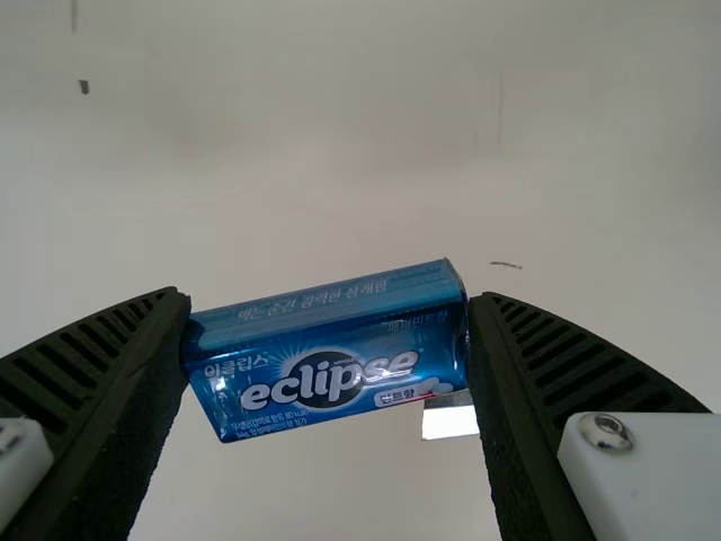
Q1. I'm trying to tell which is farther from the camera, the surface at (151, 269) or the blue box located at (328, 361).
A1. The surface at (151, 269).

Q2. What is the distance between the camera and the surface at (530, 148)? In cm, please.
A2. 26.7 centimeters.

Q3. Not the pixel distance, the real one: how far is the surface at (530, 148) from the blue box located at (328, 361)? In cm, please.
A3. 21.1 centimeters.

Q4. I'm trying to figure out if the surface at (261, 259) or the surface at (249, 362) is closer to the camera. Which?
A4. The surface at (249, 362).

